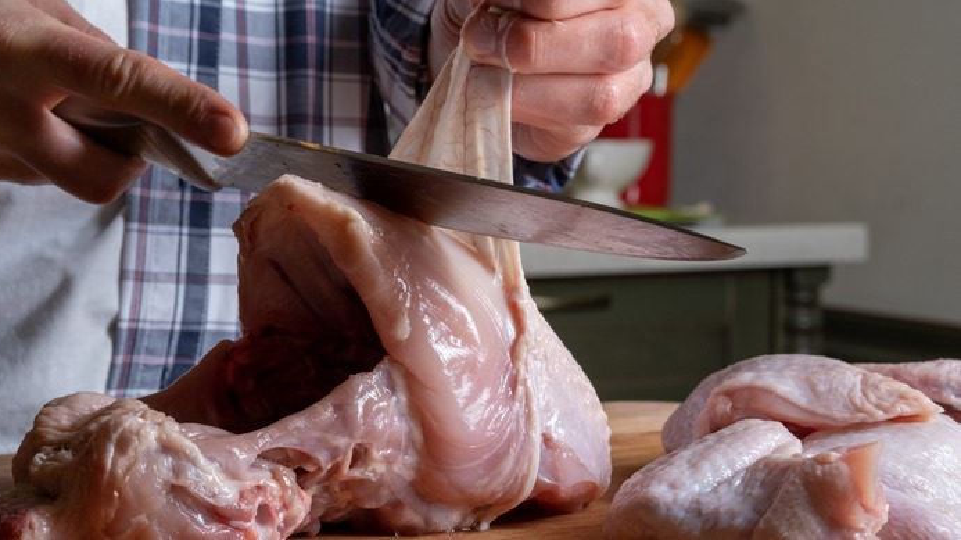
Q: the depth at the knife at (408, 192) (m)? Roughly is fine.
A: 0.73 m
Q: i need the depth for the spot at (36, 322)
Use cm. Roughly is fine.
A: 90 cm
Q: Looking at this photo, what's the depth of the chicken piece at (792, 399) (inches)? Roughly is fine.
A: 30 in
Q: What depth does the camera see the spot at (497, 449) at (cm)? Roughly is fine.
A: 74 cm
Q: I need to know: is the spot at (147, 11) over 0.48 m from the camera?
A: Yes
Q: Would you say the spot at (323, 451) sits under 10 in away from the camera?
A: No
